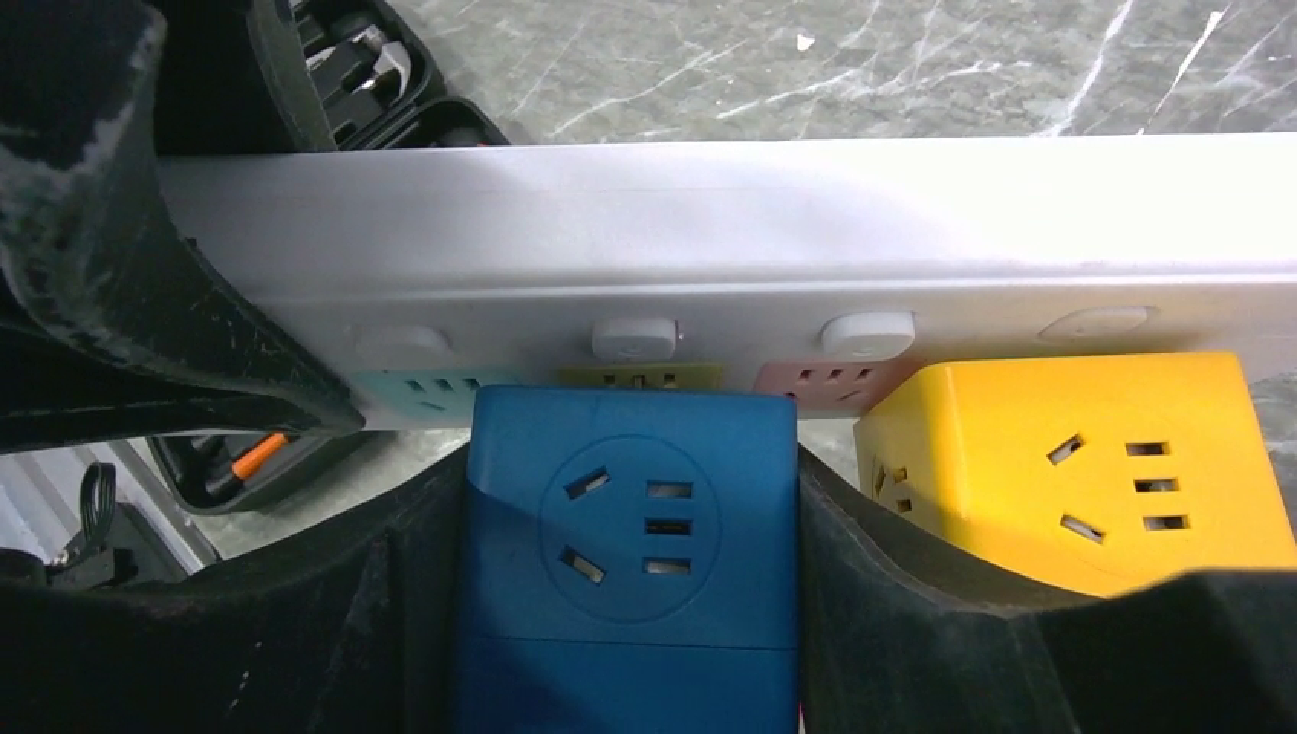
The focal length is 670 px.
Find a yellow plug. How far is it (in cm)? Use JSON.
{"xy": [1079, 465], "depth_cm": 11.4}
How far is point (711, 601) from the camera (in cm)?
10.6
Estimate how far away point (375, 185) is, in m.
0.107
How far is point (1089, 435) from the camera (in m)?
0.115
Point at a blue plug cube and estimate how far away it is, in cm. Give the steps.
Location: (627, 581)
Endpoints: (462, 559), (796, 559)
Size in the image = 796 - 462 = 334 px
Real size ~ 5.5 cm
Distance = focal length * real size / size in the image = 670 * 5.5 / 334 = 11.0 cm
